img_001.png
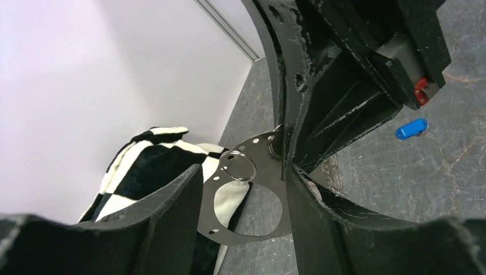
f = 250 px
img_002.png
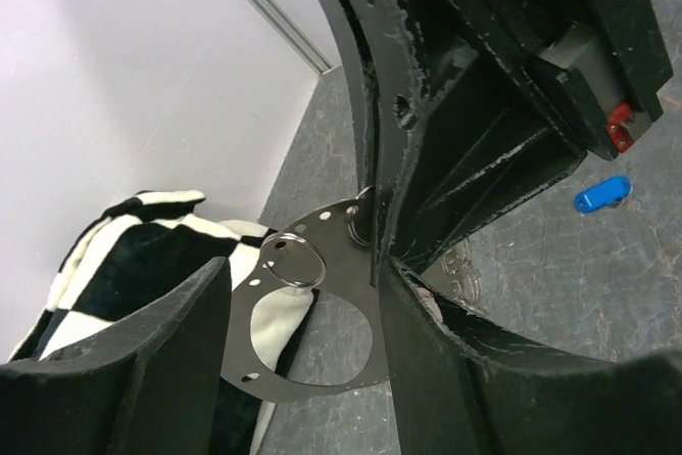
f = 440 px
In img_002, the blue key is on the right.
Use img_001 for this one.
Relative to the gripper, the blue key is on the right.
